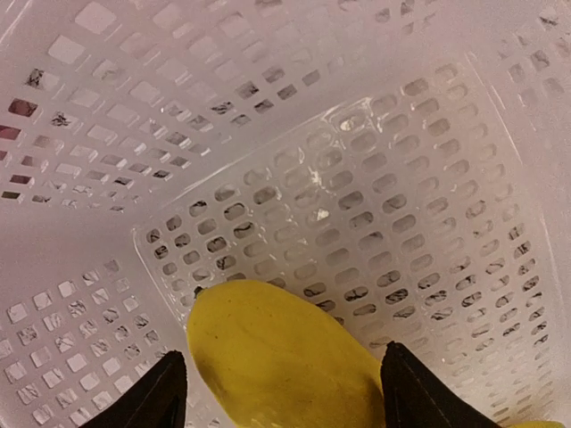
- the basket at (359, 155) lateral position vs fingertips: 33 mm right
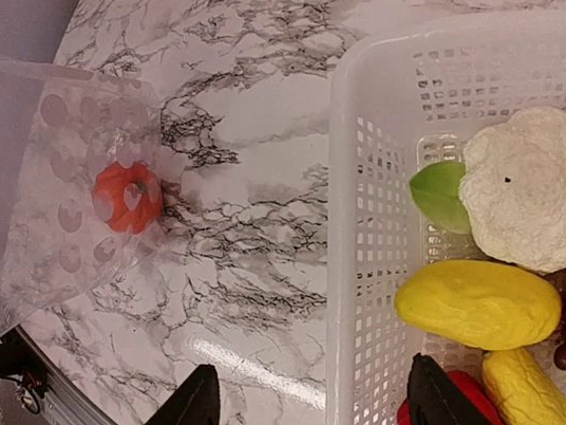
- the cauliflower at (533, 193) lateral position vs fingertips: 133 mm right
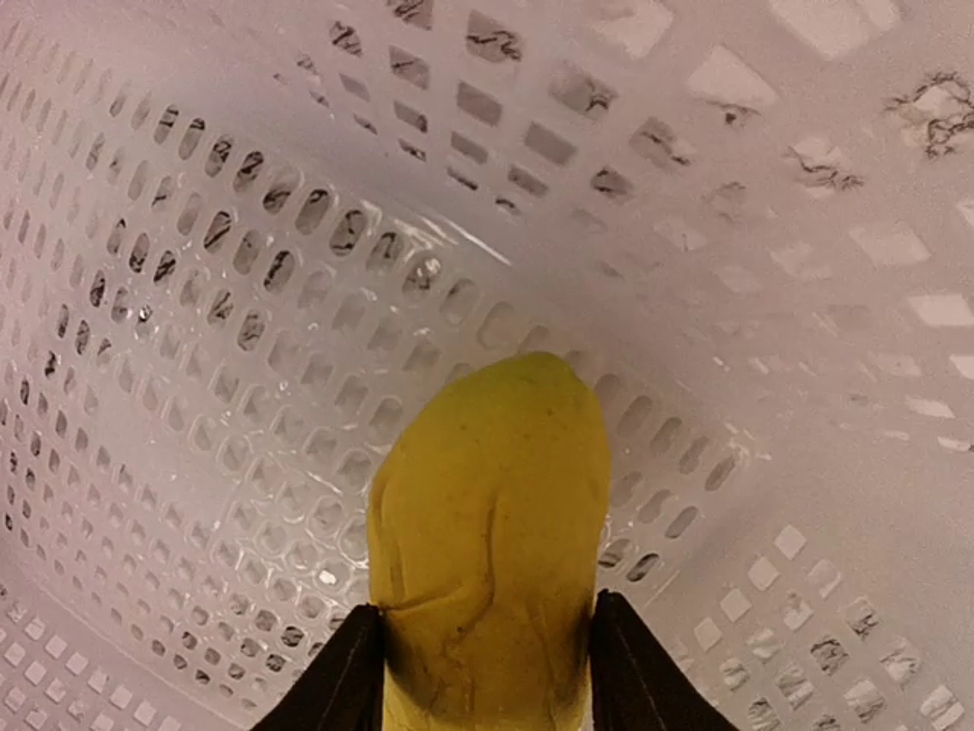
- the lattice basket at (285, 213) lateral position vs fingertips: 45 mm left
